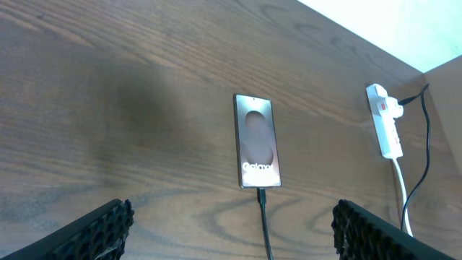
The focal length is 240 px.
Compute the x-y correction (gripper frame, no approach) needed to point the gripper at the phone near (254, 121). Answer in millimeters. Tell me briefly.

Shift 38 mm right and 94 mm down.

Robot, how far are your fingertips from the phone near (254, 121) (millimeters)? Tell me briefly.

I'd put it at 322 mm.

